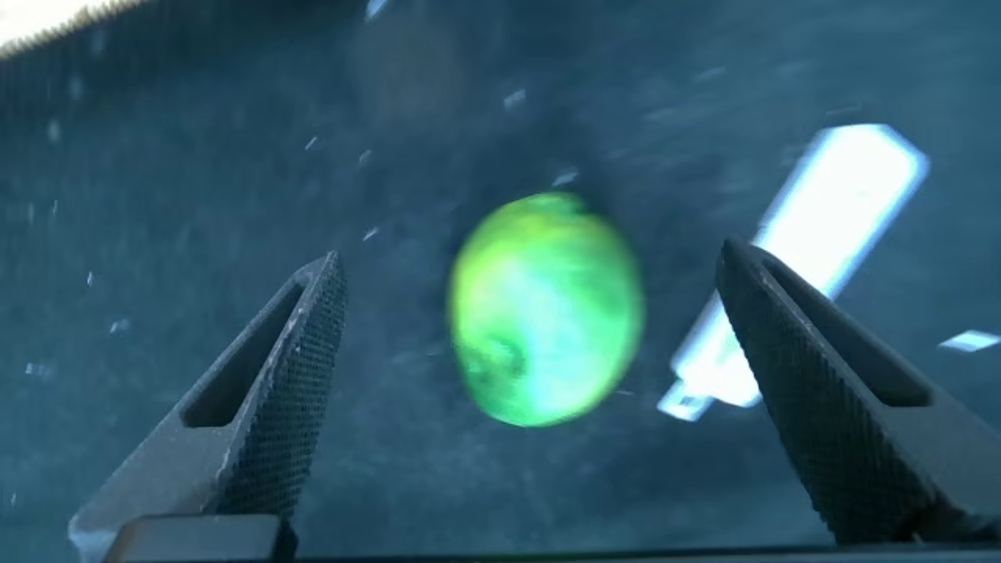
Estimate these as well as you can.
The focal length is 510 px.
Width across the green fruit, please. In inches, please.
2.5 inches
